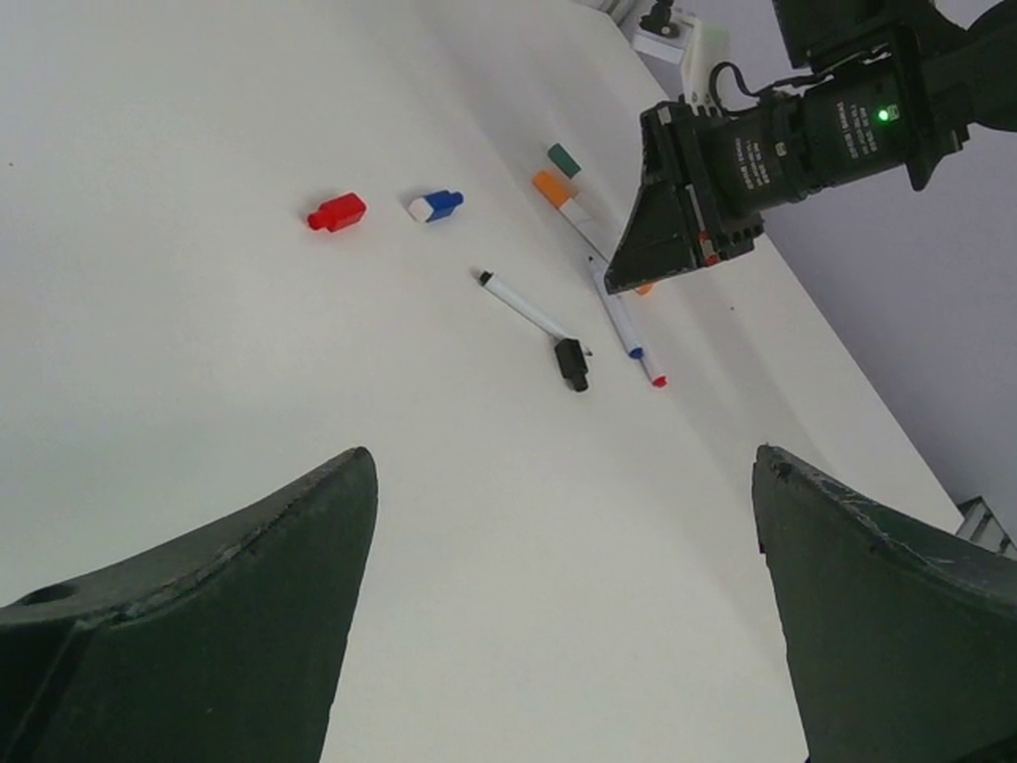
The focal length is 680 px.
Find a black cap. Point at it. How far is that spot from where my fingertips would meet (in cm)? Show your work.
Where the fingertips would meet: pixel (563, 465), depth ≈ 14.9 cm
Black cap: pixel (569, 350), depth ≈ 42.0 cm
Forward = object depth - fingertip depth = 42.0 - 14.9 = 27.1 cm
Right of the fingertips ≈ 0.1 cm
Down from the fingertips ≈ -3.8 cm
Distance = √(forward² + right² + down²) = √(27.1² + 0.1² + (-3.8)²) = 27.4 cm
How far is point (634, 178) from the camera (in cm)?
63.0
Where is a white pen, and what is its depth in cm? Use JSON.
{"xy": [615, 309], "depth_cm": 48.4}
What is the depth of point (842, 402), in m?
0.65
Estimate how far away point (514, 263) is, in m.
0.45
